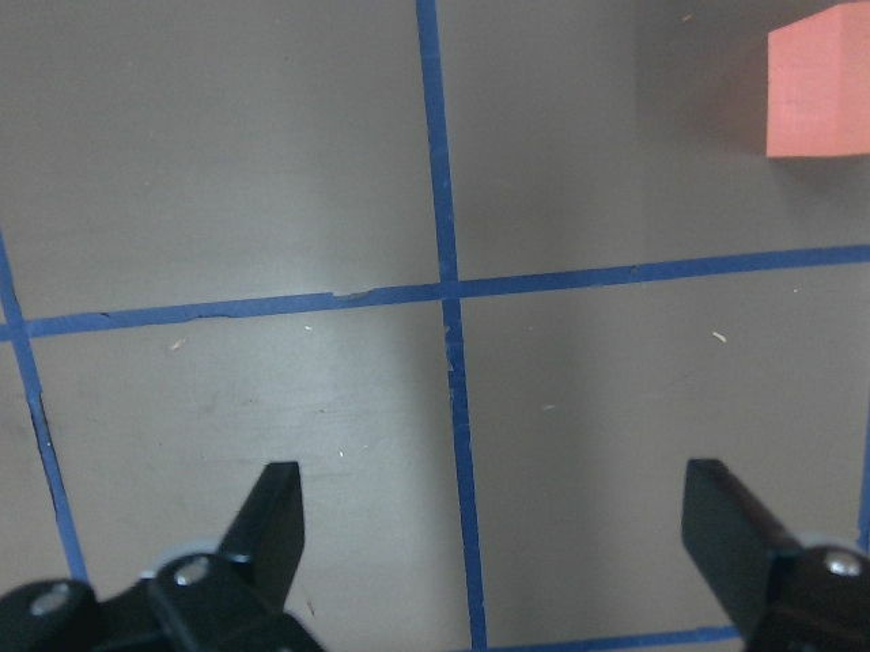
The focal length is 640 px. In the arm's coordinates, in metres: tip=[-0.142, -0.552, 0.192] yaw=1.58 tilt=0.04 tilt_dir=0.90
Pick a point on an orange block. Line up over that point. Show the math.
Orange block: pixel (820, 53)
Spot straight below the gripper: (464, 312)
Offset right in the image ≈ 0.158 m
Offset up in the image ≈ 0.125 m
Image right, in the arm's axes = (cos(yaw), sin(yaw)) = (cos(1.58), sin(1.58)) = (-0.009, 1.000)
Image up, in the arm's axes = (-sin(yaw), cos(yaw)) = (-1.000, -0.009)
Move = offset right × image right + offset up × image up = 0.158 × (-0.009, 1.000) + 0.125 × (-1.000, -0.009) = (-0.126, 0.157) m
New position = tip + move = (-0.142, -0.552) + (-0.126, 0.157) = (-0.268, -0.395) m
Length of the move = √((-0.126)² + 0.157²) = 0.201 m
Lined up to begin with (within 0.02 m)? 0.201 ≥ 0.02, so no
